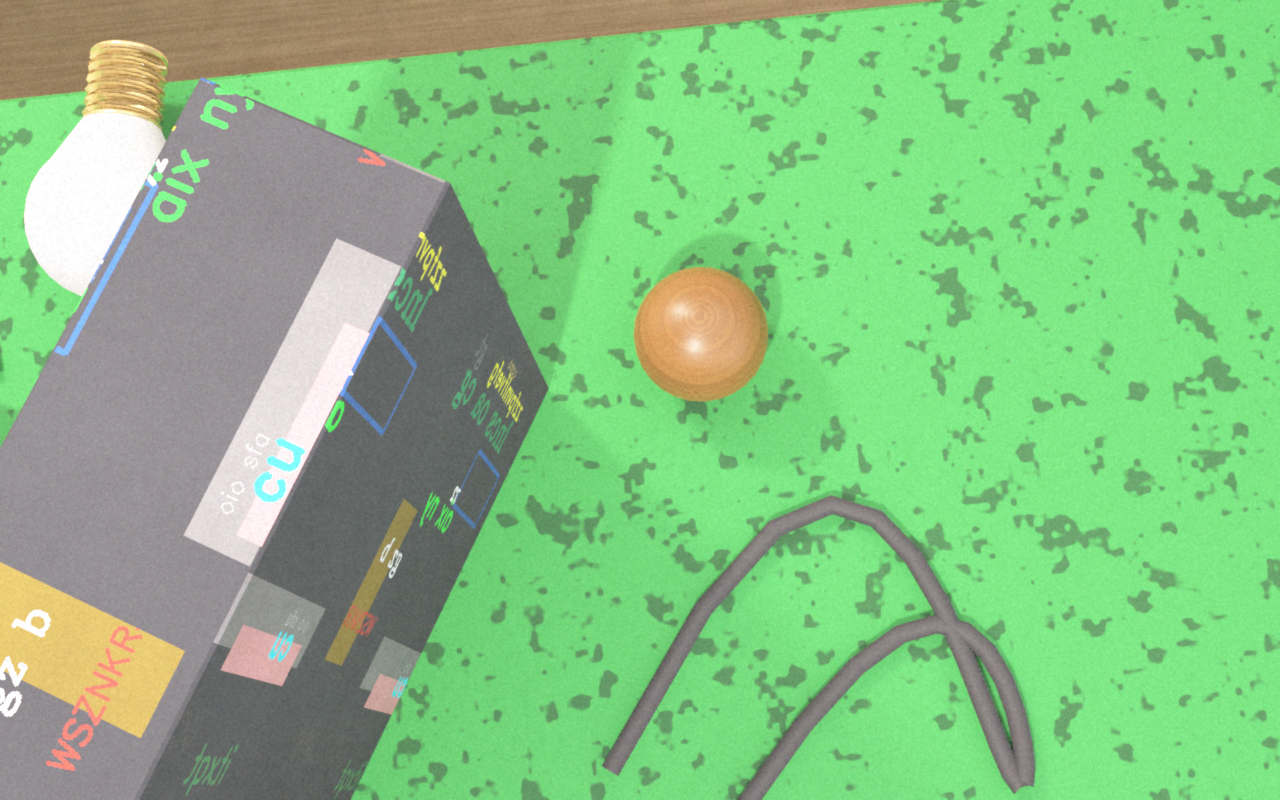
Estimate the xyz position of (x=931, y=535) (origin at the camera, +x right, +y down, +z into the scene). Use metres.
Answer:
(0.093, 0.043, 0.563)

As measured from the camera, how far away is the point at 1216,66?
59.3 cm

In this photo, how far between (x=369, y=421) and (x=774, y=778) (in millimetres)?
206

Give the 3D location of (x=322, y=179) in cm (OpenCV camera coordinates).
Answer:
(-7.0, -4.9, 39.1)

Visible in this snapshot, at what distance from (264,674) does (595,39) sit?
0.283m

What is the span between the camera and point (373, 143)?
605mm

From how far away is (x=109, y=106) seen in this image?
573mm

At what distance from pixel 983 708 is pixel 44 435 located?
0.299 m

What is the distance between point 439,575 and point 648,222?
0.140 m

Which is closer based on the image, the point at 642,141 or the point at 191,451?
the point at 191,451

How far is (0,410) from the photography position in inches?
23.27

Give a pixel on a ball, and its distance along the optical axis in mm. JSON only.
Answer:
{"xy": [701, 334], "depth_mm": 539}

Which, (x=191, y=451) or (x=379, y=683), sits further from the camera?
(x=379, y=683)

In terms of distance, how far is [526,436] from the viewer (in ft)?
1.897

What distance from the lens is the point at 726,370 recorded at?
54.4 centimetres

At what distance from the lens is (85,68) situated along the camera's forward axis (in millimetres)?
1164

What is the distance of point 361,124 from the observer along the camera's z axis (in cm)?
60.6

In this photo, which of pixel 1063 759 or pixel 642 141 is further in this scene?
pixel 642 141
